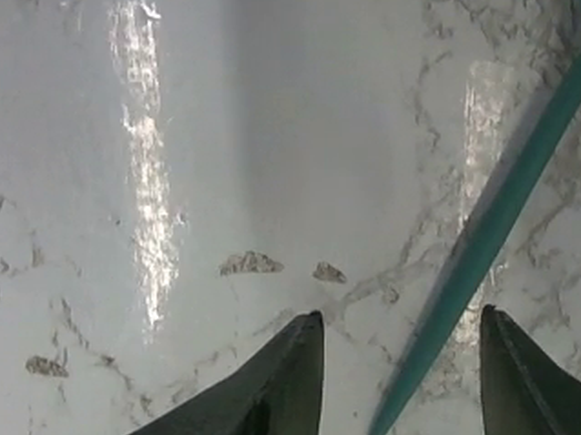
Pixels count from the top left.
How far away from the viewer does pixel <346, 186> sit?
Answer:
186 mm
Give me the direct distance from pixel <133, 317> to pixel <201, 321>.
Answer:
17 mm
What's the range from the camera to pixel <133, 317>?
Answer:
198 mm
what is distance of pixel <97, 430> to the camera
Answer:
211 mm
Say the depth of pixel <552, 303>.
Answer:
200 mm
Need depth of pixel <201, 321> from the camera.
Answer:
199 mm
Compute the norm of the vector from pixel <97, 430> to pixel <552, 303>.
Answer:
135 mm
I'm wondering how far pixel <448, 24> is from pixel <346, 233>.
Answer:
60 mm
